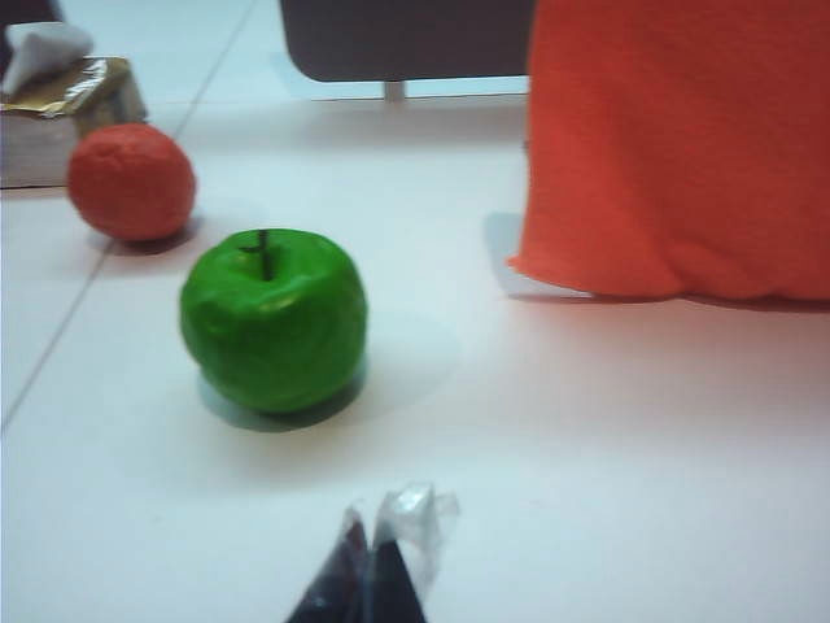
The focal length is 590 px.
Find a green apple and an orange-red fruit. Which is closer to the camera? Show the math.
Green apple: at (274, 318), depth ~ 22.7 cm
Orange-red fruit: at (131, 182), depth ~ 34.7 cm
Comparison: 22.7 < 34.7
Answer: green apple
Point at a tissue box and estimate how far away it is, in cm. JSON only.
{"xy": [59, 105], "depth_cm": 43.1}
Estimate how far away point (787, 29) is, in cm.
25.8
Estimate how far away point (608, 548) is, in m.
0.219
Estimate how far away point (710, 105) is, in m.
0.274
